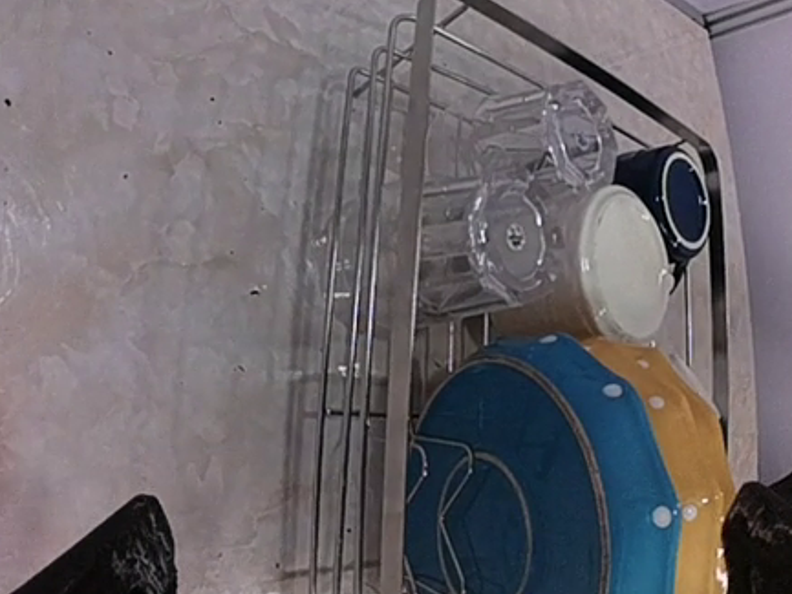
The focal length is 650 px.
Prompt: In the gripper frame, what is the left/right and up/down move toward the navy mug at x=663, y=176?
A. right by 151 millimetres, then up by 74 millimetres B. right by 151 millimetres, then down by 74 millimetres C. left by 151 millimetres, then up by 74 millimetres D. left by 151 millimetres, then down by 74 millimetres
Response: B

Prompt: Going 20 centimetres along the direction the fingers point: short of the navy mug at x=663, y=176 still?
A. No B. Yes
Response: B

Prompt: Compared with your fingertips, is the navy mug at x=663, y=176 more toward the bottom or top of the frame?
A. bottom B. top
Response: B

